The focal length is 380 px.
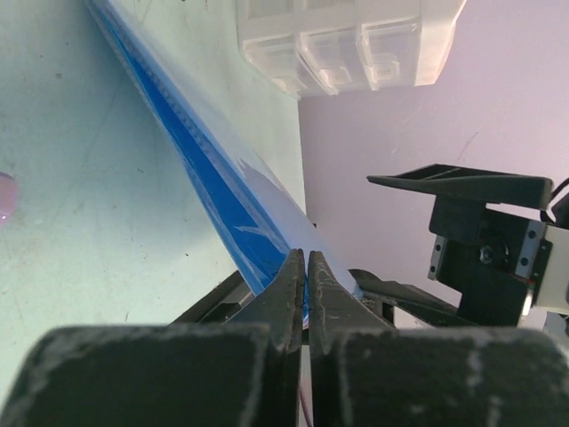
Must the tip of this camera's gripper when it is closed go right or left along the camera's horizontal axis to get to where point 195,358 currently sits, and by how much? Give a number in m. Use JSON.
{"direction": "left", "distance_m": 0.017}

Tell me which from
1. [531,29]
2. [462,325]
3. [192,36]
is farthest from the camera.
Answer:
[531,29]

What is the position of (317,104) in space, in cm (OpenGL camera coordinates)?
(6.4, 20.4, -71.4)

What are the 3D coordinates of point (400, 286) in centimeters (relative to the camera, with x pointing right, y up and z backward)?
(9.7, -6.0, -31.2)

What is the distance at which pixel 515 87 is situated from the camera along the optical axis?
0.617m

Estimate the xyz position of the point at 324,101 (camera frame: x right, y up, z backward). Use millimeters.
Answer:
(75, 208, -710)

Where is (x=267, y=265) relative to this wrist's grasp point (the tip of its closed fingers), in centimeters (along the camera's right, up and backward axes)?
(-1.7, -0.3, -0.8)

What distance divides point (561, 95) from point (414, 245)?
1.161ft

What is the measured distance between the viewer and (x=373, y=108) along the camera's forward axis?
68.9 centimetres

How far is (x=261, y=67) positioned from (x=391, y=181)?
0.268 m

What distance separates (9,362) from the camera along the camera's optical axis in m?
0.176

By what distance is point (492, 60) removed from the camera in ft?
2.031

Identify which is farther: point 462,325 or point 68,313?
point 462,325

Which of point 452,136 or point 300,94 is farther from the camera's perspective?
point 452,136

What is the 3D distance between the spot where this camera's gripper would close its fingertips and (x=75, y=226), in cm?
13.7

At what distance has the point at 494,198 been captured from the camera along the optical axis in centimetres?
25.6

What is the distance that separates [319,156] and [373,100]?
0.143 m

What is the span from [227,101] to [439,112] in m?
0.429

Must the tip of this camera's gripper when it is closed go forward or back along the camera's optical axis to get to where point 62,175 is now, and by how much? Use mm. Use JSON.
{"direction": "forward", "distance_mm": 56}

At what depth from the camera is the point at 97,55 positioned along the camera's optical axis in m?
0.231

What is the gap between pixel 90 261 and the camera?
0.725 feet

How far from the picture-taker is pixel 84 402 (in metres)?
0.031

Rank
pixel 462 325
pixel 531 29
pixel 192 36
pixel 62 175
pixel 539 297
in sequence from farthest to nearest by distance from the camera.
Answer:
pixel 531 29, pixel 192 36, pixel 462 325, pixel 539 297, pixel 62 175

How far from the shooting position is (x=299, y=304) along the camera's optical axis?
0.309ft

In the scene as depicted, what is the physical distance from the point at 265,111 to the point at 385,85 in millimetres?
196

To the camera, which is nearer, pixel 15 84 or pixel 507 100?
pixel 15 84

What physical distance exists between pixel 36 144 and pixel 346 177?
58.7 centimetres
